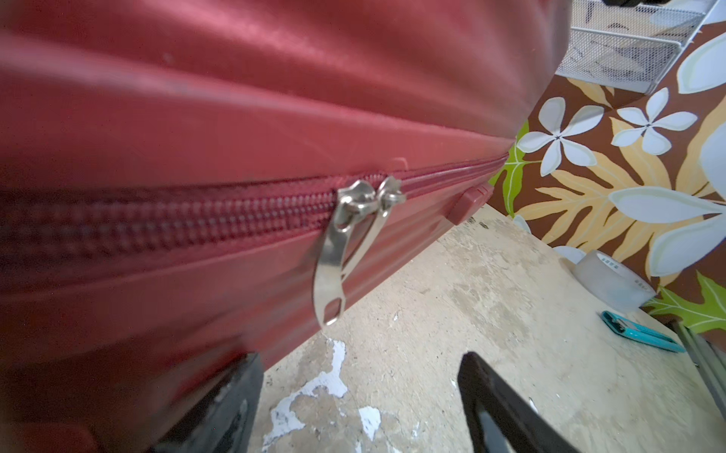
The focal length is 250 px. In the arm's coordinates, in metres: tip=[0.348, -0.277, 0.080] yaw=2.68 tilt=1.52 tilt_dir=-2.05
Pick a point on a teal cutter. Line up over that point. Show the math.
Teal cutter: at (621, 326)
Where the gripper would land: (313, 449)
Error right in the picture ≈ 0.397 m
Error up in the picture ≈ 0.174 m
Picture right, in the arm's axes = (cos(yaw), sin(yaw)) = (cos(2.68), sin(2.68)) = (-0.895, 0.445)
Picture up, in the arm's axes = (-sin(yaw), cos(yaw)) = (-0.445, -0.895)
Move = error right * picture right + error up * picture up = 0.397 * (-0.895, 0.445) + 0.174 * (-0.445, -0.895) = (-0.433, 0.021) m
Target = tip + move = (0.348, -0.277) + (-0.433, 0.021) = (-0.085, -0.256) m
Length of the move = sqrt((-0.433)^2 + 0.021^2) = 0.434 m
Lined up before the move (within 0.02 m)? 0.434 >= 0.02, so no
